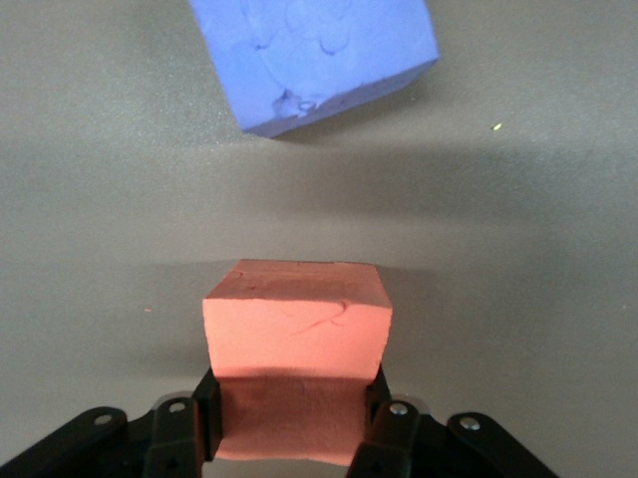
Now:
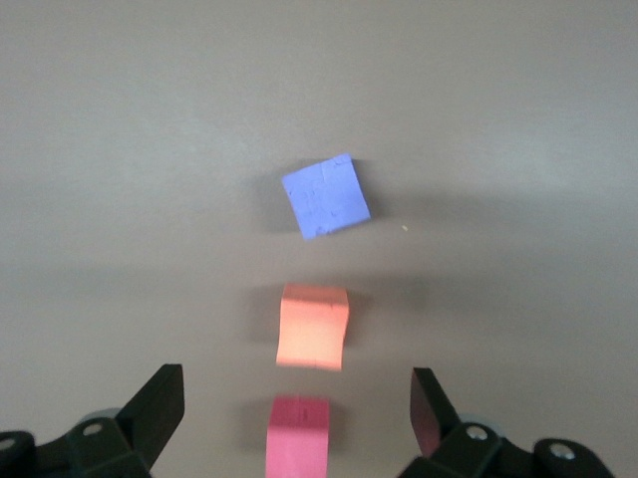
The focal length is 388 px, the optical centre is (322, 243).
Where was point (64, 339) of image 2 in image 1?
out of view
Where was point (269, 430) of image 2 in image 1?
out of view
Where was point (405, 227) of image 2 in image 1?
[500, 128]
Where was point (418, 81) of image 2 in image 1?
out of view
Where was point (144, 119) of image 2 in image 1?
out of view
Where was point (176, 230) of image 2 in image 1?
out of view
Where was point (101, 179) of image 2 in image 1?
out of view
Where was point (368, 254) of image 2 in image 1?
[412, 192]
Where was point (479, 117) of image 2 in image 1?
out of view
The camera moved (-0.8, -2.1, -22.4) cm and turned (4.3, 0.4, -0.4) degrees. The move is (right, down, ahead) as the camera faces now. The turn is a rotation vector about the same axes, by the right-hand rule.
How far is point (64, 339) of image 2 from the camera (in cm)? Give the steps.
Match in image 1: out of view, so can't triangulate
Depth ≈ 41.3 cm
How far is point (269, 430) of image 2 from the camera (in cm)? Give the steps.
Match in image 1: out of view, so can't triangulate
Depth ≈ 36.9 cm
